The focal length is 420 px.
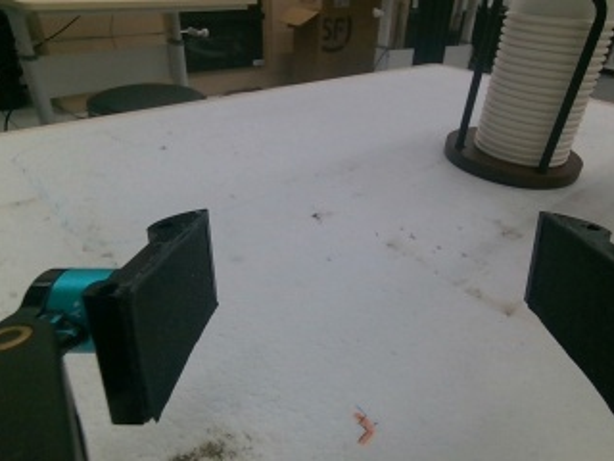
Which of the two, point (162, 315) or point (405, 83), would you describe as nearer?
point (162, 315)

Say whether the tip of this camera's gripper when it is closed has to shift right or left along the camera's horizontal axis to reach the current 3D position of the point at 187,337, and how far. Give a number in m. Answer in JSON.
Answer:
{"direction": "left", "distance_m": 0.043}

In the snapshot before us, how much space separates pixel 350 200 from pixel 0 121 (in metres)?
2.33

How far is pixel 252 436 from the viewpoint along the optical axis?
13.7 centimetres

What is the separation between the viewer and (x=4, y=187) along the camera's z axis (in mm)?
276

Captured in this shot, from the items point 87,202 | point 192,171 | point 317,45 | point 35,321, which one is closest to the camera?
point 35,321

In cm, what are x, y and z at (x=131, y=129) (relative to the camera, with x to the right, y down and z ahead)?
(-15.3, -8.8, 37.4)

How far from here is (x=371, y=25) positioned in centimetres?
232.9

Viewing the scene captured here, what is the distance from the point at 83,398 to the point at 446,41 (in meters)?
2.32

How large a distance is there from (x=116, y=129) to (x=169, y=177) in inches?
4.51

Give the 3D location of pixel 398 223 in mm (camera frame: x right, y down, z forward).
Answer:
(56, -4, 253)

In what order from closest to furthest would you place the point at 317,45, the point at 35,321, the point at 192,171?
the point at 35,321 < the point at 192,171 < the point at 317,45

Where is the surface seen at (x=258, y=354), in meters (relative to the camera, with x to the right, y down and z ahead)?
(-0.019, 0.049, 0.166)

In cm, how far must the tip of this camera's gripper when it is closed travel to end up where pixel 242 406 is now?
7.4

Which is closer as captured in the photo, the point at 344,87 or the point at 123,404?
the point at 123,404

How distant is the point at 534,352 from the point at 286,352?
0.10 meters

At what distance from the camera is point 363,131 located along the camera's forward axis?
1.294 ft

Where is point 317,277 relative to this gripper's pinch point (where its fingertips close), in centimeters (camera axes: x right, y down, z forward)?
(-1.2, 1.6, 9.4)

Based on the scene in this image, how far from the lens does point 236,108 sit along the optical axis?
0.44 meters

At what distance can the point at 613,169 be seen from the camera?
34.0 cm

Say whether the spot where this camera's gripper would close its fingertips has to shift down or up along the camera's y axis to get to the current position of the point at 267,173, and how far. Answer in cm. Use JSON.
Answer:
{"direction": "up", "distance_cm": 4.9}

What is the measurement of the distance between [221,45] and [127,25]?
742mm

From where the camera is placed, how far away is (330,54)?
233.1 centimetres

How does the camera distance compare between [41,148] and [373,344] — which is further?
[41,148]

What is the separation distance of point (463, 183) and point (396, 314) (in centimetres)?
16.0

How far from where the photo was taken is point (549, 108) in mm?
278

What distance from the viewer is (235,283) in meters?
0.20
